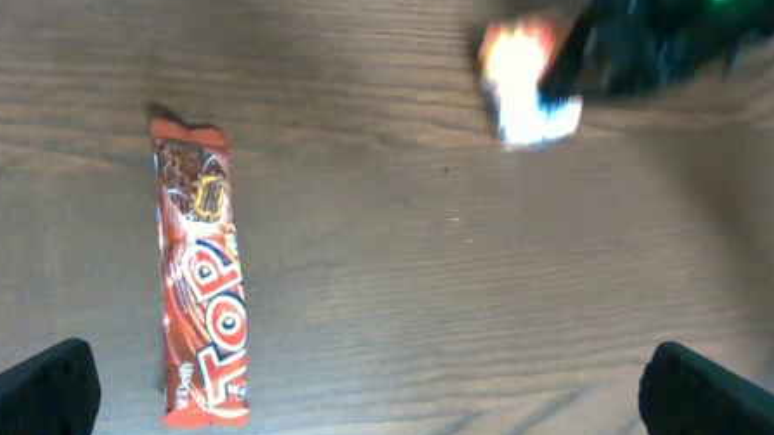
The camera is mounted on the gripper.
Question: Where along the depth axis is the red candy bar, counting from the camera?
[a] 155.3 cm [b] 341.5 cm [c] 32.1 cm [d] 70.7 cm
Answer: [c]

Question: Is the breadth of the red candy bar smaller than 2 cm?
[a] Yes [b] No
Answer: [b]

